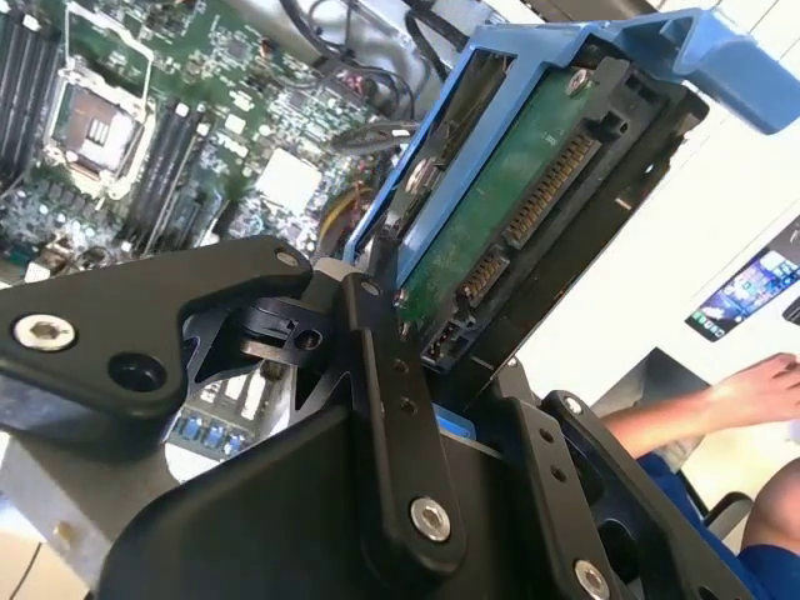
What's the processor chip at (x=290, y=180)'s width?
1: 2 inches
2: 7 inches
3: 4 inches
1
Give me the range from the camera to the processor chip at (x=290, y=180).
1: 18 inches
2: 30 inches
1
